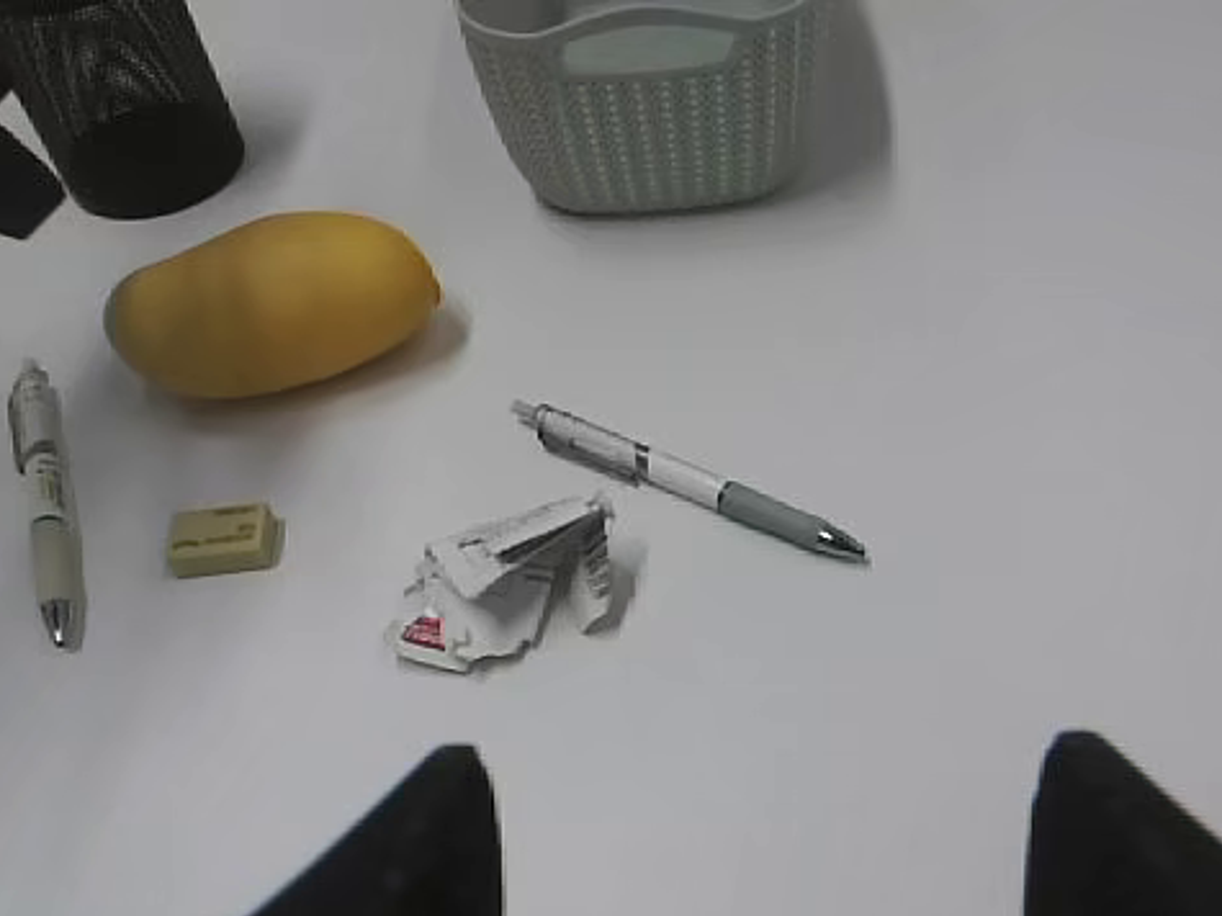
(1) If you cut the photo vertically between the silver pen @ (577,438) and the eraser @ (222,539), would the eraser @ (222,539) be on the right-hand piece?
Solution: No.
(2) Seen from the camera, in which direction would pushing the silver pen @ (577,438) sideways first bring it nearer to the eraser @ (222,539): left or right?
Solution: Left.
